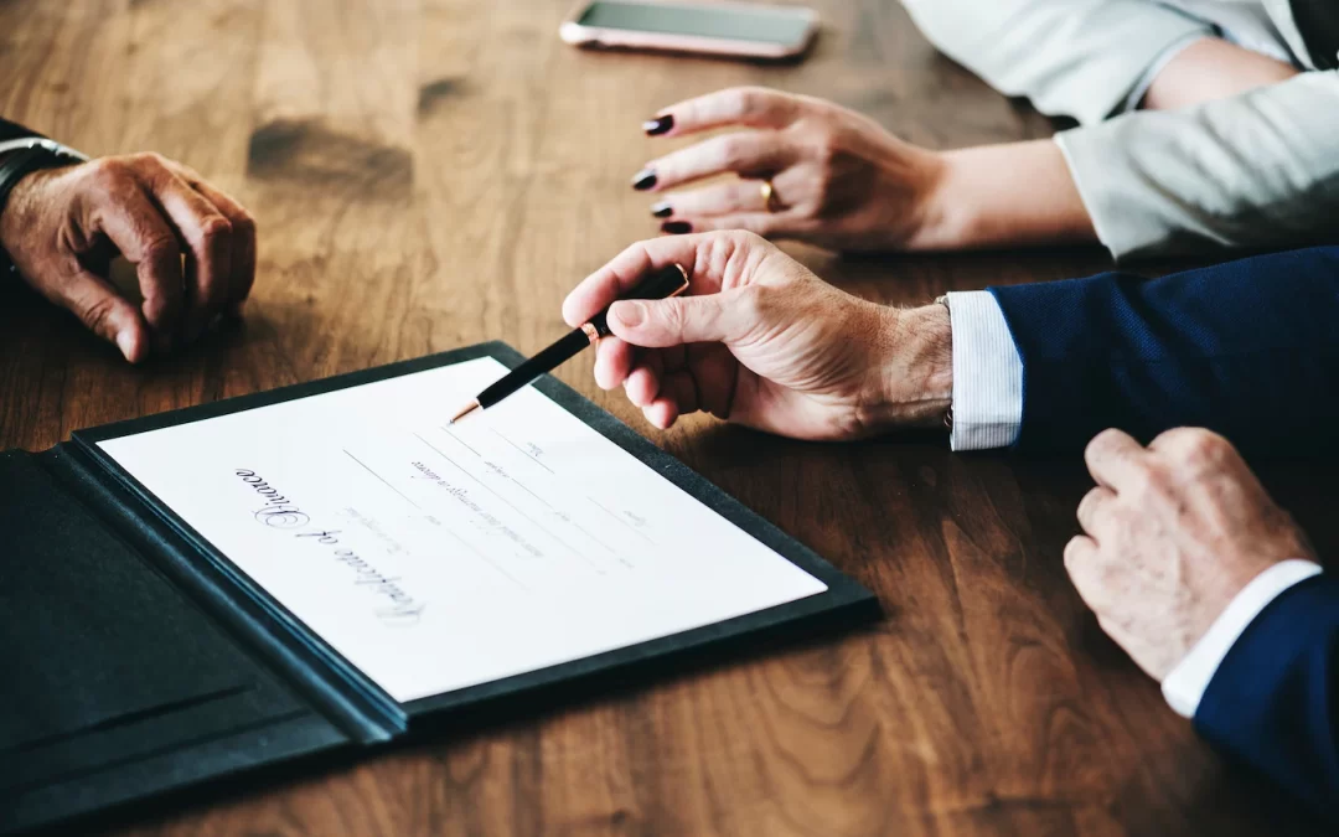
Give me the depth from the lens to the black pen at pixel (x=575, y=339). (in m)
approx. 0.954m

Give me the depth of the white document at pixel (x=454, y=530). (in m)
approx. 0.848m

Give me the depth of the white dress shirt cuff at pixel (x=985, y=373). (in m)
approx. 0.941m

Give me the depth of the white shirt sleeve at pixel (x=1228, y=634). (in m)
approx. 0.791m

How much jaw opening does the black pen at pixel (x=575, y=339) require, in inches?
approx. 0.4in

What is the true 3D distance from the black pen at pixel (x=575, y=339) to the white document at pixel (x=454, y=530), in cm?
approx. 14.6cm

